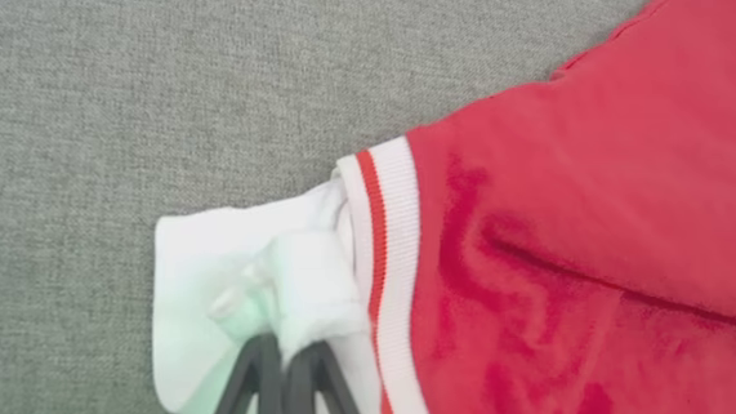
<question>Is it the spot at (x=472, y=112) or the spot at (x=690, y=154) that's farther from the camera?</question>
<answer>The spot at (x=690, y=154).</answer>
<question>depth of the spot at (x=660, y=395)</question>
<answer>17.7 cm.</answer>
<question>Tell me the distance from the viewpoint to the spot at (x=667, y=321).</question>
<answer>18.8 cm.</answer>
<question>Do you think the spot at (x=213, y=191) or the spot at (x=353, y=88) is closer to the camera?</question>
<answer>The spot at (x=213, y=191).</answer>
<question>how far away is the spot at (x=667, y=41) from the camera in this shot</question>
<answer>23.7 cm.</answer>
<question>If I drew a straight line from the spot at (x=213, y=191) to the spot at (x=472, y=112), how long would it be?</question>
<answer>7.2 cm.</answer>
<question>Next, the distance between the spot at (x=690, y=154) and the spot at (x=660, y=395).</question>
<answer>8.2 cm.</answer>
